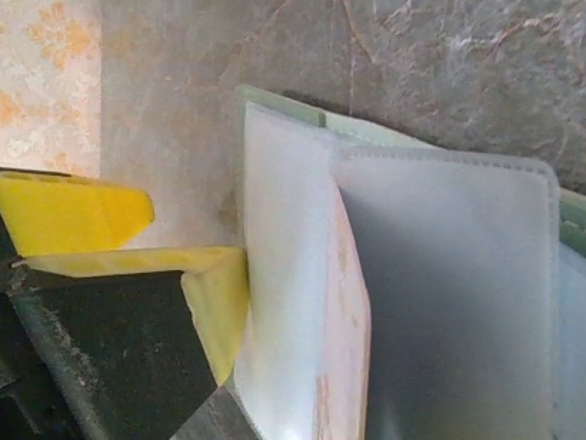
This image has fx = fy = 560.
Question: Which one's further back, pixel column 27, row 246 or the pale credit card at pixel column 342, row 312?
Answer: My answer is pixel column 27, row 246.

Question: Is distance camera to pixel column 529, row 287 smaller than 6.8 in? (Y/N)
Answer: Y

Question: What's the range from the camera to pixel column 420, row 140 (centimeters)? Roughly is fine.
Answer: About 10 cm.

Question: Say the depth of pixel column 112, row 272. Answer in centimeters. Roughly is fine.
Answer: Pixel column 112, row 272 sits about 14 cm away.

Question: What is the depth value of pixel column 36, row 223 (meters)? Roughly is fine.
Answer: Pixel column 36, row 223 sits about 0.24 m away.

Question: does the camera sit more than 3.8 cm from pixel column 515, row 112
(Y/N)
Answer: Y

